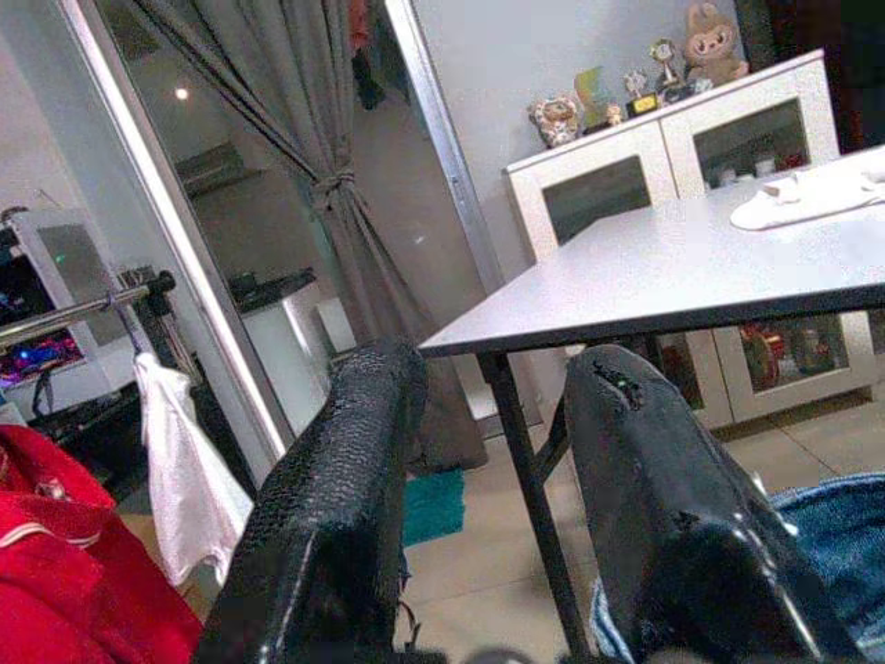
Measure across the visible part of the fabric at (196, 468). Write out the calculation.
Actual size ≈ 24.5 cm
Edge pixels: (184, 374), (209, 563)
Size in pixels = √((209 − 184)² + (563 − 374)²) = 191 px
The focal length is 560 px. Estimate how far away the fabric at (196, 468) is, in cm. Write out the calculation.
Distance = focal length × actual size / size in pixels = 560 × 24.5 / 191 = 71.8 cm
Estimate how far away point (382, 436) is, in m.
0.07
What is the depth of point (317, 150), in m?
1.53
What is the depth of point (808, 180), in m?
0.72
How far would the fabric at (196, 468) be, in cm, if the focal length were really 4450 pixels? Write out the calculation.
Distance = focal length × actual size / size in pixels = 4450 × 24.5 / 191 = 570.8 cm
